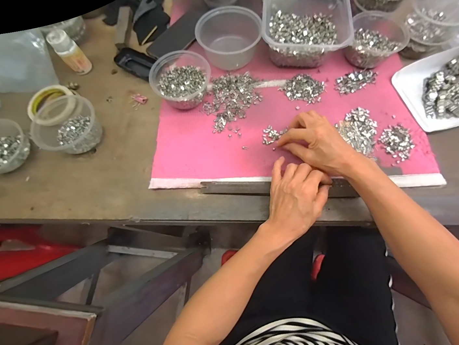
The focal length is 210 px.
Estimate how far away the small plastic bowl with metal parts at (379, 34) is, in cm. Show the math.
Opposite edges: (345, 48), (404, 47)
Physical size ≈ 12.6 cm
Size in the image = √((404 − 345)² + (48 − 47)²) = 59 px
Depth = focal length × physical size ÷ size in the image = 210 × 12.6 ÷ 59 = 44.8 cm
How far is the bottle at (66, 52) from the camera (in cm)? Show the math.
Opposite edges: (51, 31), (87, 73)
Physical size ≈ 12.4 cm
Size in the image = √((87 − 51)² + (73 − 31)²) = 55 px
Depth = focal length × physical size ÷ size in the image = 210 × 12.4 ÷ 55 = 47.3 cm
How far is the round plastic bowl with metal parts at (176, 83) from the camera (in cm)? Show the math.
Opposite edges: (149, 80), (210, 80)
Physical size ≈ 12.5 cm
Size in the image = 210 − 149 = 61 px
Depth = focal length × physical size ÷ size in the image = 210 × 12.5 ÷ 61 = 43.0 cm
